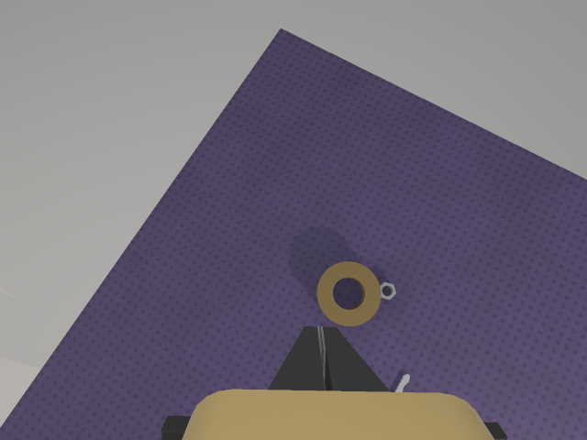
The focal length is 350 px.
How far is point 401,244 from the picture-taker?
0.380 meters

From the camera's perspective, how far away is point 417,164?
1.308 feet

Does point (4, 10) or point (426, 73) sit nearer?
point (426, 73)

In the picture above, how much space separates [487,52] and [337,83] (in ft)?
4.273

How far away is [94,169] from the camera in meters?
1.377

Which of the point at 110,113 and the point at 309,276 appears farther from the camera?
the point at 110,113

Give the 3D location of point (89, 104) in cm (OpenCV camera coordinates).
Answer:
(-83.2, -47.3, 144.0)

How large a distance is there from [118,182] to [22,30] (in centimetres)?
86.5

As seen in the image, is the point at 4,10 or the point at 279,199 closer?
the point at 279,199

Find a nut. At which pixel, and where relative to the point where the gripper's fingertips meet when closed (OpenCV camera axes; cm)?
(392, 291), offset (9.1, 2.2, 21.1)

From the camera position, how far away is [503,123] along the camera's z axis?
1.329 metres

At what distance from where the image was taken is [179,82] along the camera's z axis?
4.724ft

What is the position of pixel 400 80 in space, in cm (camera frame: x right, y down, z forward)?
(42.0, -55.0, 139.0)

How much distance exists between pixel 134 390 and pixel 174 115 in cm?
123.9

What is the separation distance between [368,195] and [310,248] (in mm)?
88

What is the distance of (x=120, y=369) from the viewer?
368mm

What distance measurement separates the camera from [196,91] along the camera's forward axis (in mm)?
1427

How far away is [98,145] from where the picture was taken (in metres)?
1.398
